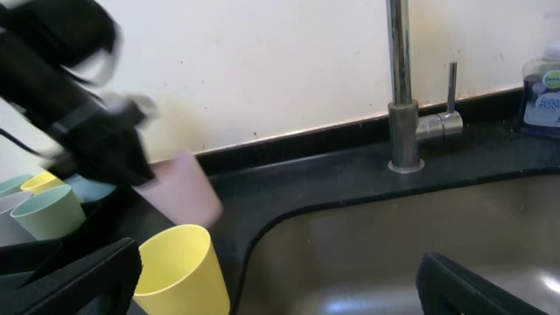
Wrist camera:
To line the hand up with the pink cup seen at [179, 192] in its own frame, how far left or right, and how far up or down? Move 11.7 cm left and 11.2 cm down.
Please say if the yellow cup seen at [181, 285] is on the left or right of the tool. Left, judging by the image.
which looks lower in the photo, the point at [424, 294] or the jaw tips The point at [424, 294] is lower in the photo.
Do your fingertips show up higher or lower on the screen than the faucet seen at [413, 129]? The fingertips are lower in the picture.
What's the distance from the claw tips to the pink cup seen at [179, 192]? The gap is 25.6 cm.
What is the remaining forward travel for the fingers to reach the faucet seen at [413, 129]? About 27.4 cm.
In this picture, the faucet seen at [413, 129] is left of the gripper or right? The faucet seen at [413, 129]? right.
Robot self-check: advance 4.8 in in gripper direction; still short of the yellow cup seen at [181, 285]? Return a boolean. false
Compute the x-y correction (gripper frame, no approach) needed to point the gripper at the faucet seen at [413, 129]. Shift 16.7 cm right and 6.3 cm down.
